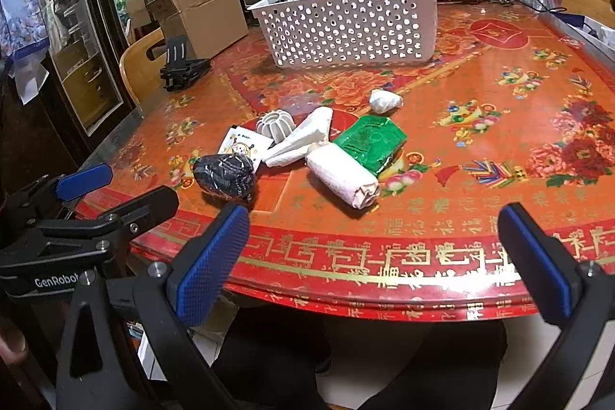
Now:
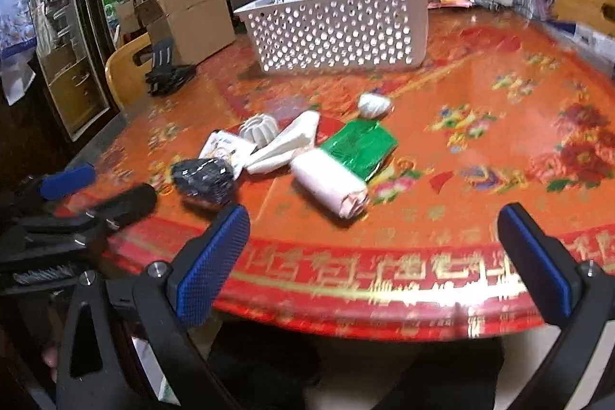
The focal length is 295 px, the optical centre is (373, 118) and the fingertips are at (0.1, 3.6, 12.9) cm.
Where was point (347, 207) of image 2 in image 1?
[359, 199]
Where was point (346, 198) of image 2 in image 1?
[358, 190]
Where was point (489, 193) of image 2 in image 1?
[491, 187]
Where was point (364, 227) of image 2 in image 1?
[374, 218]
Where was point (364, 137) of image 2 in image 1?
[375, 132]
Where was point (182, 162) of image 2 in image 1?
[203, 158]
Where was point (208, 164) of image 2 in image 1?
[229, 159]
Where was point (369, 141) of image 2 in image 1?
[379, 136]
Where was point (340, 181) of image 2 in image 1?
[352, 174]
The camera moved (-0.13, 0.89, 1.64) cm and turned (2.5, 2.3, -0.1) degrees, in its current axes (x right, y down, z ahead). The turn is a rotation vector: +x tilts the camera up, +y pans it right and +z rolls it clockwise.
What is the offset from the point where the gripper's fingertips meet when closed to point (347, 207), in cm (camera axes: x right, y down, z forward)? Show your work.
Match in image 1: (359, 199)
Lens distortion: small
Without the rotation = (359, 199) rotated by (-2.5, -2.3, 0.1) degrees = (347, 213)
Parallax in y = 213 - 207 = 6 px, too small to triangulate
Depth by eye ≈ 20.0 cm
Right of the camera ≈ -1.8 cm
Down from the camera ≈ 6.2 cm
From the fingertips = (right, down, depth) - fingertips = (-1.8, 6.2, 20.0) - (0.1, 3.6, 12.9) = (-1.9, 2.6, 7.1) cm
Would the fingertips close on that exact spot? no
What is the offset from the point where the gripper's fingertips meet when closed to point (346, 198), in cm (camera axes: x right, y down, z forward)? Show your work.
Match in image 1: (358, 190)
Lens distortion: small
Without the rotation = (358, 190) rotated by (-2.5, -2.3, 0.1) degrees = (346, 204)
Parallax in y = 204 - 198 = 6 px, too small to triangulate
Depth by eye ≈ 20.2 cm
Right of the camera ≈ -2.0 cm
Down from the camera ≈ 5.6 cm
From the fingertips = (right, down, depth) - fingertips = (-2.0, 5.6, 20.2) - (0.1, 3.6, 12.9) = (-2.1, 2.0, 7.3) cm
Would the fingertips close on that exact spot? no
